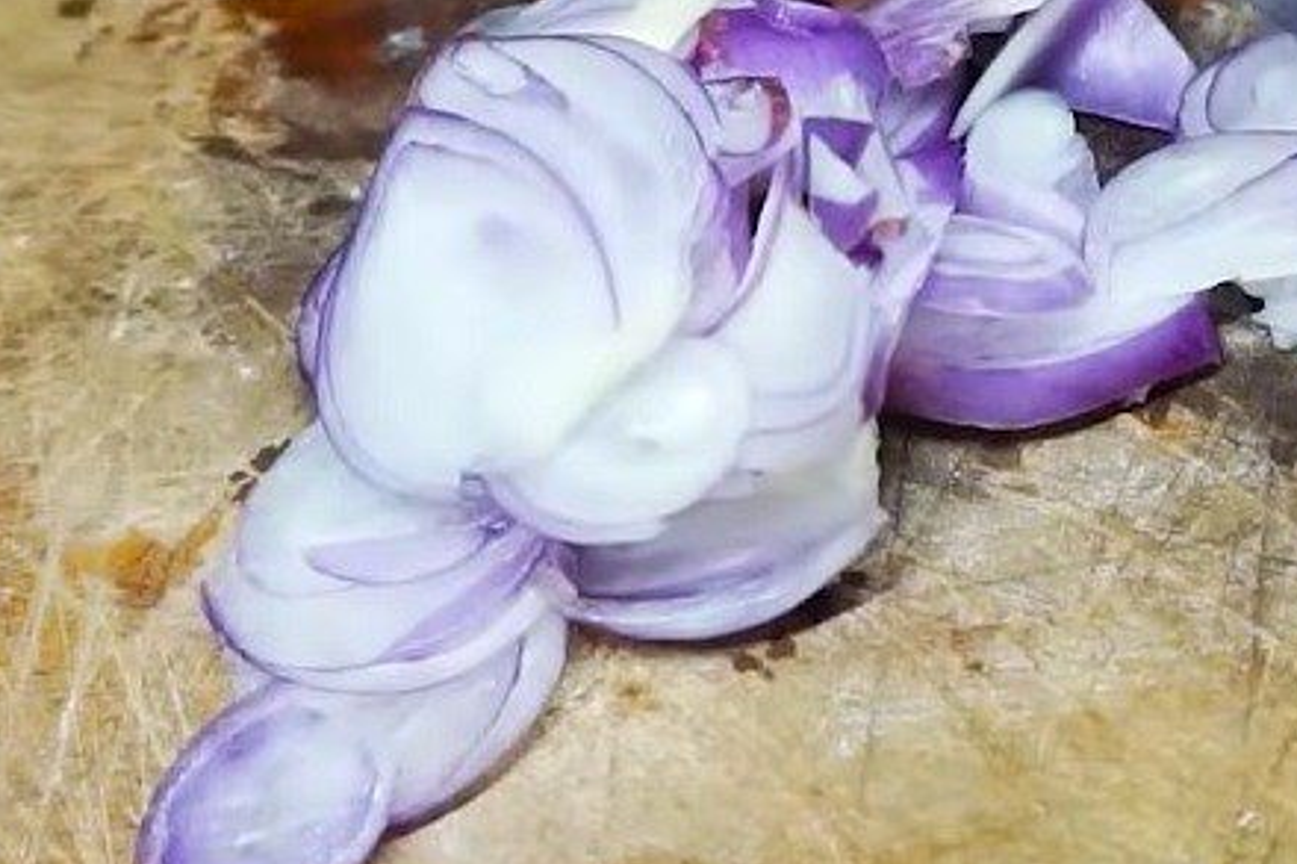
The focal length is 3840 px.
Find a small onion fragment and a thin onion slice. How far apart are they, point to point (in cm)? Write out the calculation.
Small onion fragment: at (1257, 213), depth ≈ 27.0 cm
Thin onion slice: at (366, 579), depth ≈ 25.4 cm
Gap across the image ≈ 6.5 cm
Depth gap = 27.0 - 25.4 = 1.6 cm
Straight-line distance = √(gap across the image² + depth gap²) = √(6.5² + 1.6²) = 6.7 cm
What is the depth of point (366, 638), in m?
0.251
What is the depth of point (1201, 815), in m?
0.246
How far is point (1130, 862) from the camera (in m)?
0.244
